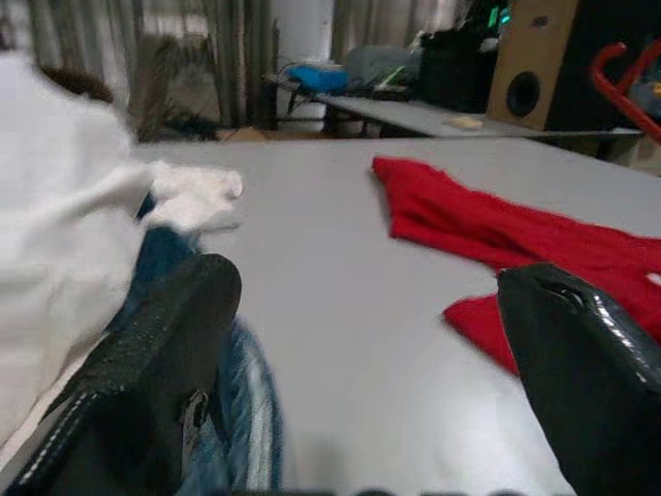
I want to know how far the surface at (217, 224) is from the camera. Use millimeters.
390
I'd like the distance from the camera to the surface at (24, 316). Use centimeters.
16.4
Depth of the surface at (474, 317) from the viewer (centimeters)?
28.2
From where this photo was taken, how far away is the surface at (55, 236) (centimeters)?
20.3
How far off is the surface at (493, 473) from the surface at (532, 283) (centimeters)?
14.7
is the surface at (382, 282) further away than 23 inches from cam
no
